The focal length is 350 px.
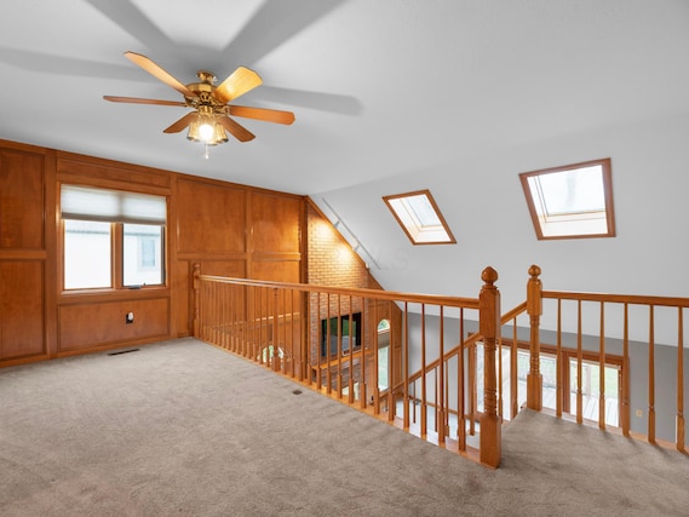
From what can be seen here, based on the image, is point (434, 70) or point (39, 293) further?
point (39, 293)

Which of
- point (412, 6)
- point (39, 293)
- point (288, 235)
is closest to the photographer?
point (412, 6)

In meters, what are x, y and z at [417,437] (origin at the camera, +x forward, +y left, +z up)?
(2.14, -0.44, -1.09)

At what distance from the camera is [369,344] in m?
7.42

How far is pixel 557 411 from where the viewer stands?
2.49 meters

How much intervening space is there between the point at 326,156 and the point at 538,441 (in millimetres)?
3307

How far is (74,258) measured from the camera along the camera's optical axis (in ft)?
12.9

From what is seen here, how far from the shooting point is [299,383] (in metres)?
3.02

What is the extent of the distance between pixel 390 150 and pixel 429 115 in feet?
3.00

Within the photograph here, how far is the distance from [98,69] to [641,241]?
5.35 m

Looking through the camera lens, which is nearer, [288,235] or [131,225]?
[131,225]

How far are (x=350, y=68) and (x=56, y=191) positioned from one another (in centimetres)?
355

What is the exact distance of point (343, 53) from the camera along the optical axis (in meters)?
2.09

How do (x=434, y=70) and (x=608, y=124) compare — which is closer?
(x=434, y=70)

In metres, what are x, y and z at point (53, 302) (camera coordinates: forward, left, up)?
(3.71, 3.18, -0.48)

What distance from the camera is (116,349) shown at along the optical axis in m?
4.08

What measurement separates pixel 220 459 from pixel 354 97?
2540 mm

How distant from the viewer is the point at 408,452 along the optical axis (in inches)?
77.7

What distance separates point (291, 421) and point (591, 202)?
13.7ft

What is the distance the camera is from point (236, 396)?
2.72 metres

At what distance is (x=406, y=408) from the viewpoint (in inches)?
90.3

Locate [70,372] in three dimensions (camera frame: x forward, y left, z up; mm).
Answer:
(3270, 2635, -1094)

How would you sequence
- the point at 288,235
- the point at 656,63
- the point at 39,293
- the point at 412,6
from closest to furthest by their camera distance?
1. the point at 412,6
2. the point at 656,63
3. the point at 39,293
4. the point at 288,235
